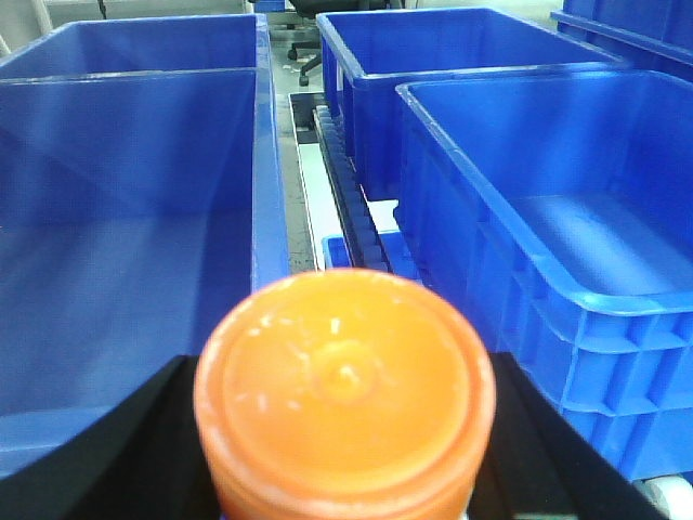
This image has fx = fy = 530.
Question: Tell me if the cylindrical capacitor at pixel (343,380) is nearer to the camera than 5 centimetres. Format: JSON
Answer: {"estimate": false}

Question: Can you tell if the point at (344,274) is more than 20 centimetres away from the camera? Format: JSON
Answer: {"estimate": false}

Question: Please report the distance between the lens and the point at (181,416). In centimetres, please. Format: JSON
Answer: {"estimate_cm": 9.6}

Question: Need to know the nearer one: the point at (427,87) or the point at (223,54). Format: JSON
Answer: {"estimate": "point at (427,87)"}

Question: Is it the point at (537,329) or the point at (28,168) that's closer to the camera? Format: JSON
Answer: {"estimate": "point at (537,329)"}

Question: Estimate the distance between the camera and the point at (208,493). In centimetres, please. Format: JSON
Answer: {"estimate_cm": 9.0}

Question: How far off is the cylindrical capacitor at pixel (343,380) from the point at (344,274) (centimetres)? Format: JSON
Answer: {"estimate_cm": 2.3}

